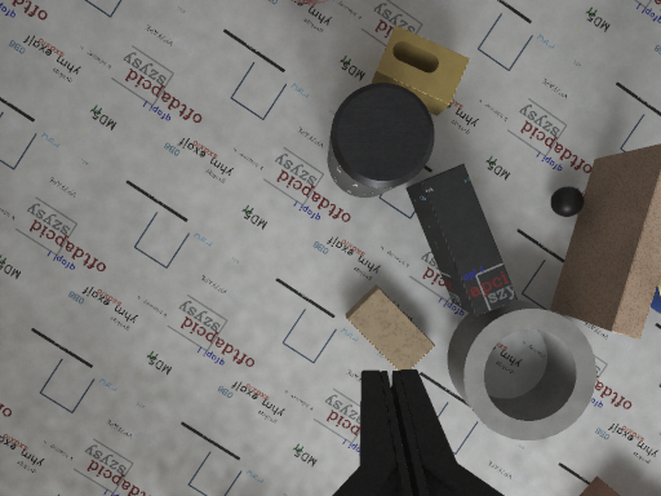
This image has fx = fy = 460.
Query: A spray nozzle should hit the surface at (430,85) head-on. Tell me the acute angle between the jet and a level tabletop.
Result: approximately 89 degrees
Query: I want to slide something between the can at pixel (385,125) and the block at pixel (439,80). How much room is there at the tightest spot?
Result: approximately 0.03 meters
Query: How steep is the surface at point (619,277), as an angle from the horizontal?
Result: approximately 90 degrees
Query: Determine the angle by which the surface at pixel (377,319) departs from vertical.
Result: approximately 90 degrees
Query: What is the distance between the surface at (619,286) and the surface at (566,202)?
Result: approximately 0.09 meters
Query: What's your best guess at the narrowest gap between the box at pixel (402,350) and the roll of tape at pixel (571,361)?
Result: approximately 0.02 meters
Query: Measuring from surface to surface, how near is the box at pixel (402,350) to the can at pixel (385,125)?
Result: approximately 0.08 meters
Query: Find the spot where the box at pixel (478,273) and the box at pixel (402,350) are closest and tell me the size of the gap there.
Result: approximately 0.04 meters
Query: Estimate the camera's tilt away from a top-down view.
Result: approximately 3 degrees
